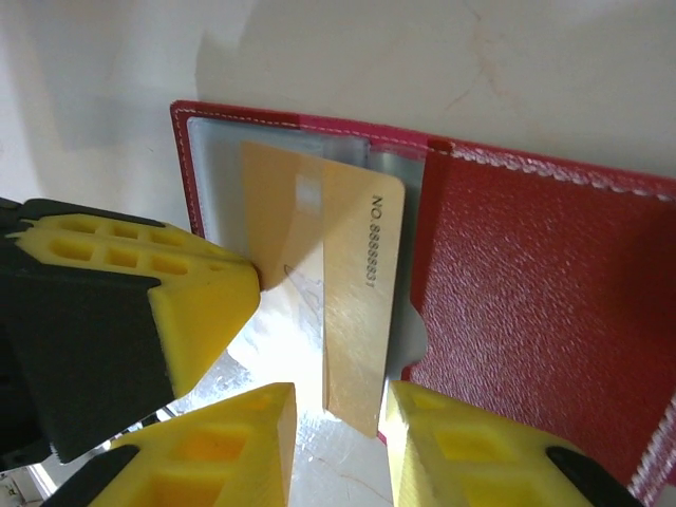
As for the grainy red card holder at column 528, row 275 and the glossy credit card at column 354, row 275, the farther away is the glossy credit card.
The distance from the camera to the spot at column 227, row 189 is 0.139 metres.
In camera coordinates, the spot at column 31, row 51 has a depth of 0.225 metres.
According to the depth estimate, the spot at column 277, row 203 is 0.123 metres from the camera.
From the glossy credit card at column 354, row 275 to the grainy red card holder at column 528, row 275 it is 0.045 metres.
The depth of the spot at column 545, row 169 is 0.077 metres.
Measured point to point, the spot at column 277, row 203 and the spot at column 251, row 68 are 0.040 metres apart.
